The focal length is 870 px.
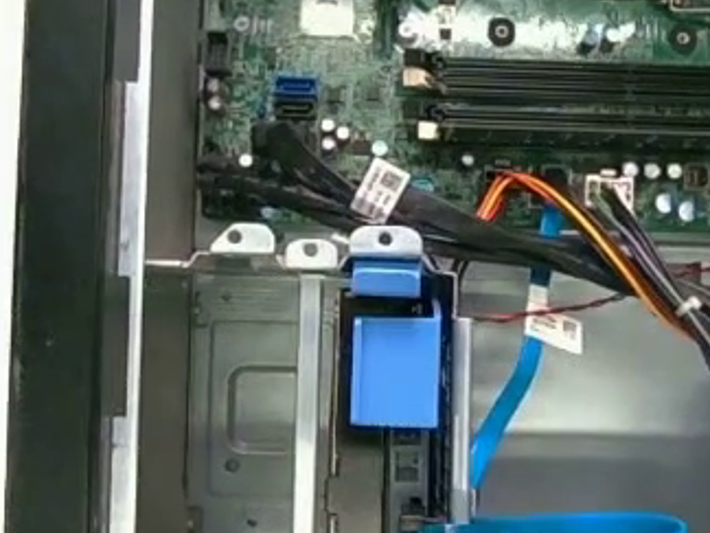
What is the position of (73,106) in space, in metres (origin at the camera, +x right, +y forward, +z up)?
(-0.062, 0.197, 0.036)

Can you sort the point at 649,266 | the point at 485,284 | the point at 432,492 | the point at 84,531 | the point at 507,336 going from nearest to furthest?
the point at 84,531 → the point at 432,492 → the point at 649,266 → the point at 485,284 → the point at 507,336

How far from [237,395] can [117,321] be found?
17.0 cm

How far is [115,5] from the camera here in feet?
0.66

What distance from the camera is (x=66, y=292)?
7.73 inches

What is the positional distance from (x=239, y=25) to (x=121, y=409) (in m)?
0.20

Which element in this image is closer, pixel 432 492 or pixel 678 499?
pixel 432 492

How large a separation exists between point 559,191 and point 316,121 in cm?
10.4

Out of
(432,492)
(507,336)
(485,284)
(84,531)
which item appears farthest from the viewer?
(507,336)

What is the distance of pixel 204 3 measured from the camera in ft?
1.17

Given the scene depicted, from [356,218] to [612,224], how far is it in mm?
92

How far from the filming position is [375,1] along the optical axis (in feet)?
1.16

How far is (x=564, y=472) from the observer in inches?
14.29

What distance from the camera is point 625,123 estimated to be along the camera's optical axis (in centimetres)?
33.5

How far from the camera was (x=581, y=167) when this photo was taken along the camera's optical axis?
0.34m

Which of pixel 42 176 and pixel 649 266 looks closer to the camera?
pixel 42 176

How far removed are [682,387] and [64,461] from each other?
262mm

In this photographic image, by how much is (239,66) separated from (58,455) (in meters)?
0.20

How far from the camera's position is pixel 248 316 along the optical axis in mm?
367

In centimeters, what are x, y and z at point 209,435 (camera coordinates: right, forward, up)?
(-5.9, 36.5, -7.0)

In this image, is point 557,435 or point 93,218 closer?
point 93,218

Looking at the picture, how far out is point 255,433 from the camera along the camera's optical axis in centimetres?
36.5

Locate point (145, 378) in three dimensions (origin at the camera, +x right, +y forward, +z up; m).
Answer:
(-0.068, 0.293, -0.037)
